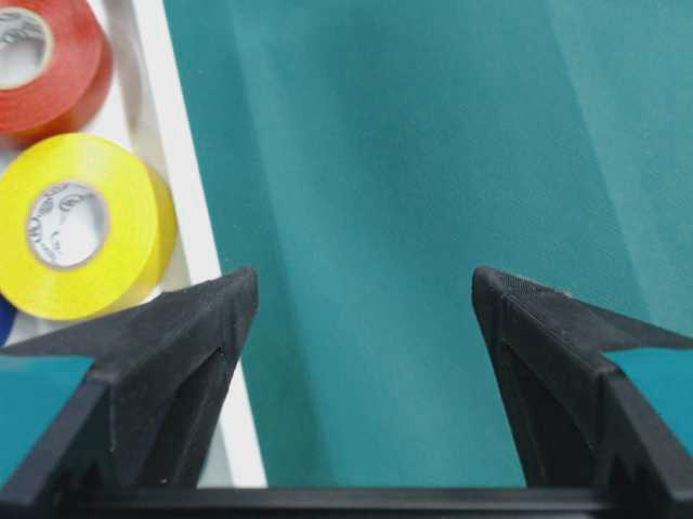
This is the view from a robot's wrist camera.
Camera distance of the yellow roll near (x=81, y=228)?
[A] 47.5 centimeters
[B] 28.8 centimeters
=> [B] 28.8 centimeters
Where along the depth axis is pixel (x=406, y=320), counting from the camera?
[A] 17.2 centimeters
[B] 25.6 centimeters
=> [B] 25.6 centimeters
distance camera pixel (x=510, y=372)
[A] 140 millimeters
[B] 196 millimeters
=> [A] 140 millimeters
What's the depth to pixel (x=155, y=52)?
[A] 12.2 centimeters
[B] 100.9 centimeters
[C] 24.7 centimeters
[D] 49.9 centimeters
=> [C] 24.7 centimeters
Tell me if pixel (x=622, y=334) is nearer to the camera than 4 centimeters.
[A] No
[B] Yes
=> [A] No
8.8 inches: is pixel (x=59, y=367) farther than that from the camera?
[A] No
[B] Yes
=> [A] No
